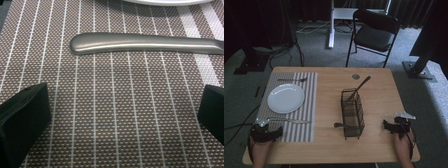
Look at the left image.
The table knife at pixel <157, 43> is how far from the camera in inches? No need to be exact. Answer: 5 inches.
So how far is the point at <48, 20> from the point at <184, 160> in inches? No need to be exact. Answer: 6 inches.
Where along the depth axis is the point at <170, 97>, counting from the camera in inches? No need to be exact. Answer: 4 inches.
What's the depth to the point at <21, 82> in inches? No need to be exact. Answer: 4 inches.
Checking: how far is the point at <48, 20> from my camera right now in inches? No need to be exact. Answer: 5 inches.
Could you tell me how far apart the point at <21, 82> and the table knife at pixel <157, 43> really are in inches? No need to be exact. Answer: 4 inches.
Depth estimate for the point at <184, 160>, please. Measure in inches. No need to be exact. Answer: 3 inches.
